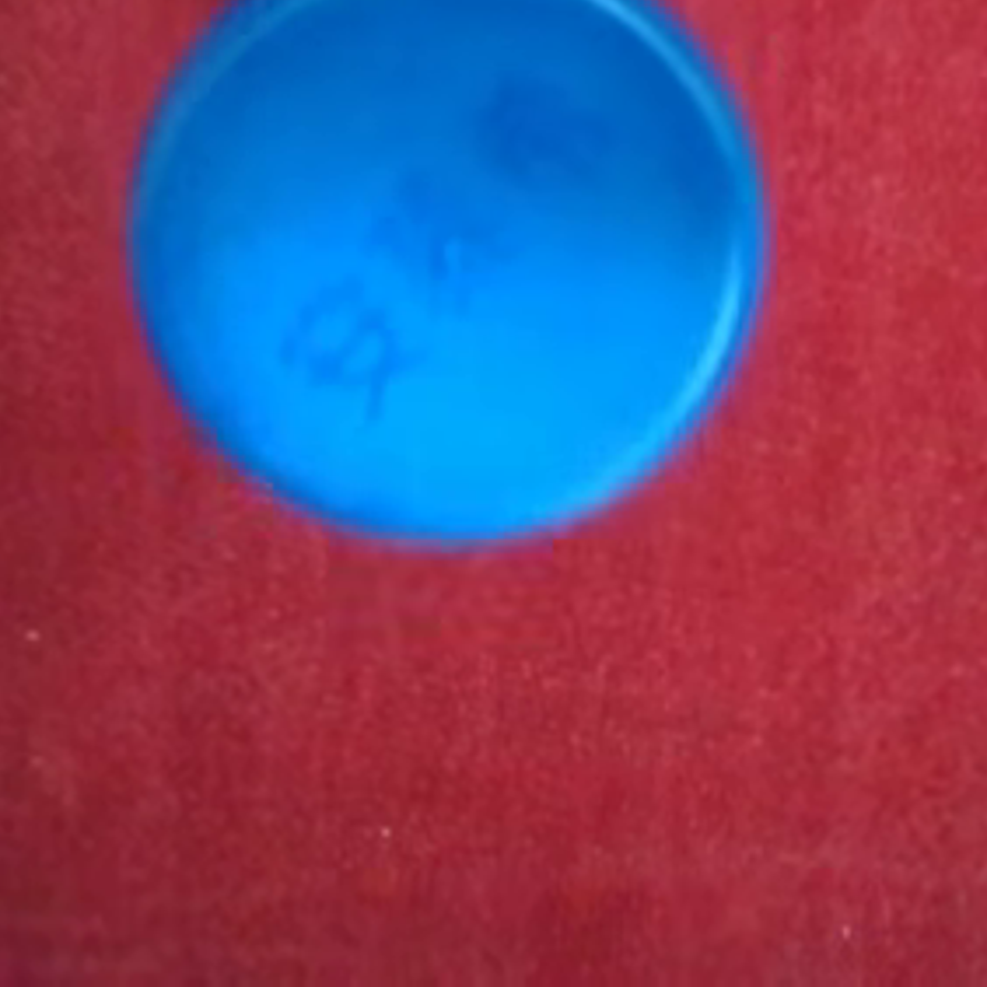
Input: How much is the width of the blue cap at (442,239)?
A) 9.2 cm B) 4.9 cm
Output: B
